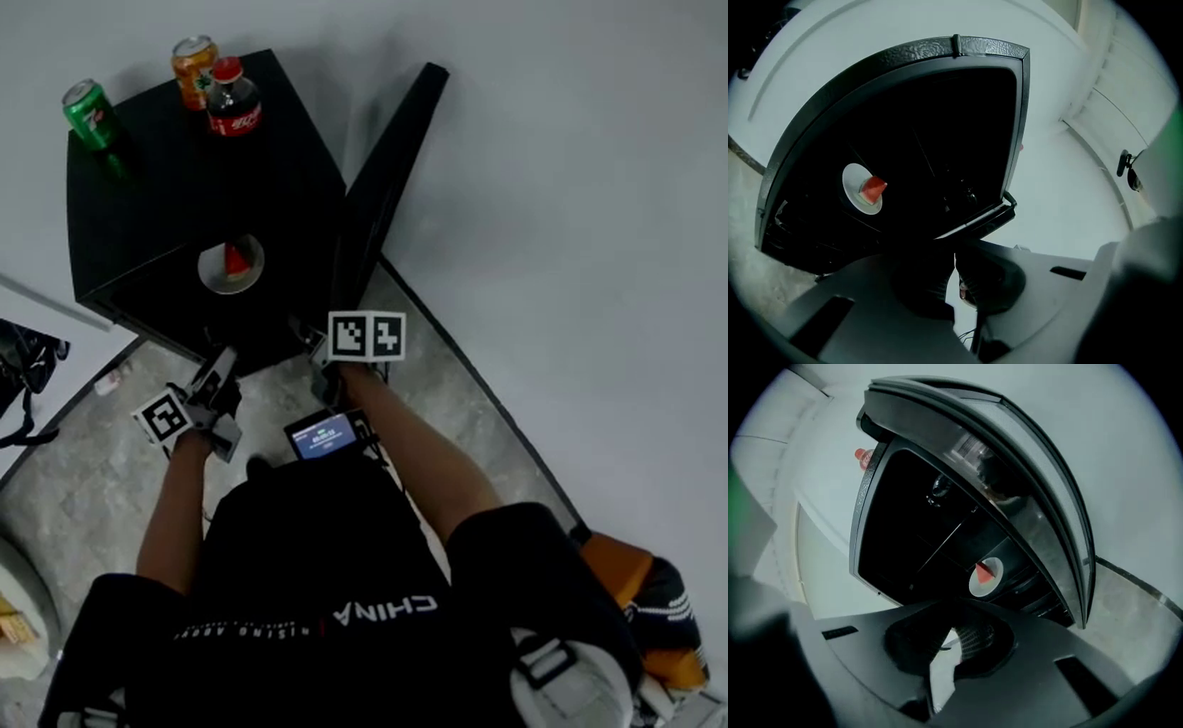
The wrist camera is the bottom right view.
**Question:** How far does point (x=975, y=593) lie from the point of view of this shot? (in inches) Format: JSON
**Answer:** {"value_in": 14.0}

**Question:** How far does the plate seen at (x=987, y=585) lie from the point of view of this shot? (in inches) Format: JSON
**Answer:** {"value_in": 13.1}

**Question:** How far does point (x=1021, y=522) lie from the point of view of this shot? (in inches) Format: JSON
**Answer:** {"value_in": 3.7}

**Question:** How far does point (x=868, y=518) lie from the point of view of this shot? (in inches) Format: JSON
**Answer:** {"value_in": 6.1}

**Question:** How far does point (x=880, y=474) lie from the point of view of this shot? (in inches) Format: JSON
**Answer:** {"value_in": 4.7}

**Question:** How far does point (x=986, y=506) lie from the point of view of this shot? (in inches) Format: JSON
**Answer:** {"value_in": 4.9}

